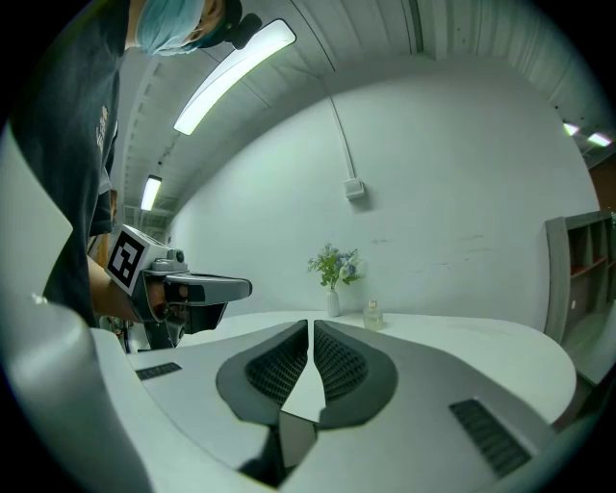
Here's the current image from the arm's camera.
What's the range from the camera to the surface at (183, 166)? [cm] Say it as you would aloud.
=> one hundred fifty-eight centimetres
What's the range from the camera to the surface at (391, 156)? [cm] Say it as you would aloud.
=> sixty-two centimetres
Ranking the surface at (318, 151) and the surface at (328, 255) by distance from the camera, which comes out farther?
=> the surface at (318, 151)
